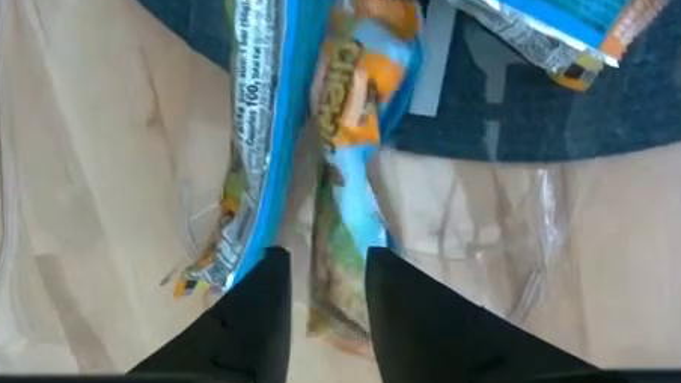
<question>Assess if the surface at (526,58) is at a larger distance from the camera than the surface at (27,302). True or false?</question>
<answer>False</answer>
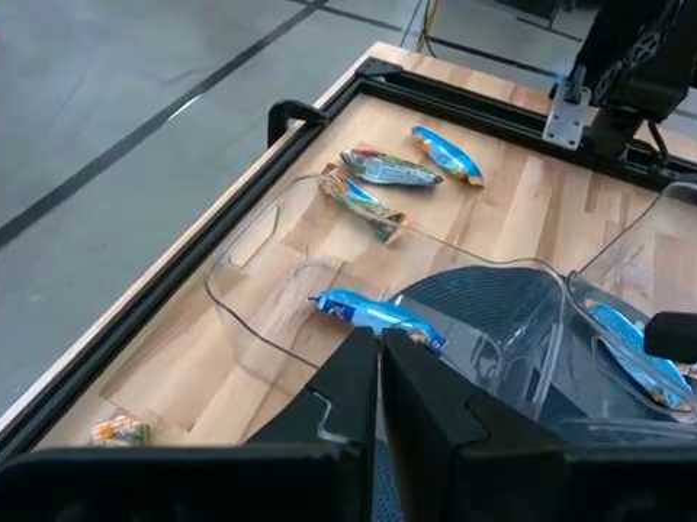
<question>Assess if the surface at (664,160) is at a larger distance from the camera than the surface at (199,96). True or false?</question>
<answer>False</answer>
